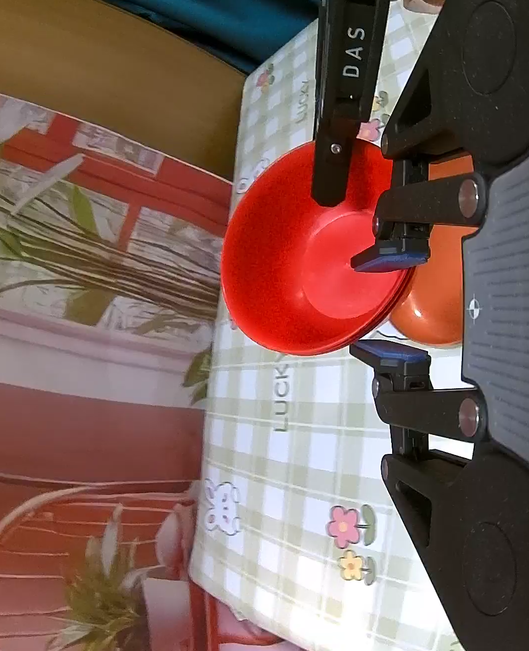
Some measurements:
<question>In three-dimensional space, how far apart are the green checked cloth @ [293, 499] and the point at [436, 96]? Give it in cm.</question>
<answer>36.9</answer>
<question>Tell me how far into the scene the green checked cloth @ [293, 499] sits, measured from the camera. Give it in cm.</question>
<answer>35.3</answer>
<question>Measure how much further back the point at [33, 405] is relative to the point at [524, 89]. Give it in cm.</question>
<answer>33.3</answer>
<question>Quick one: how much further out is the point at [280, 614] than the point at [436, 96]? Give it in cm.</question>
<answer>26.1</answer>
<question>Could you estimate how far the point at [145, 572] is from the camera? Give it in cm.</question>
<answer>42.1</answer>
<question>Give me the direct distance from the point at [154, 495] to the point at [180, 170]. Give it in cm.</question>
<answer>50.1</answer>
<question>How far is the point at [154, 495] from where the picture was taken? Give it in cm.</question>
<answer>47.3</answer>
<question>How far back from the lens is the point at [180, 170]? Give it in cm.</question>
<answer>56.3</answer>
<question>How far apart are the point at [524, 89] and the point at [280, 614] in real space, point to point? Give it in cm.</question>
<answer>45.7</answer>
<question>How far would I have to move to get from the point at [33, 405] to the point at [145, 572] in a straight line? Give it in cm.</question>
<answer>27.6</answer>
